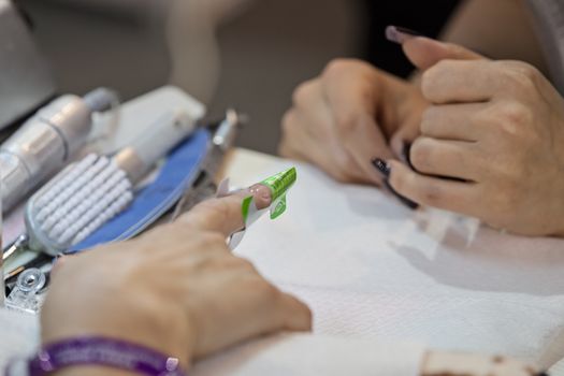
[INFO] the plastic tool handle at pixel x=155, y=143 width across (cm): 2
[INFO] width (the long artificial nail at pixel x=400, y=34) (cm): 1
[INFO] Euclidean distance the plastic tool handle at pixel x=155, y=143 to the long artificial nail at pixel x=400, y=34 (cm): 18
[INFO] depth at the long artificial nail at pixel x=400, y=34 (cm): 70
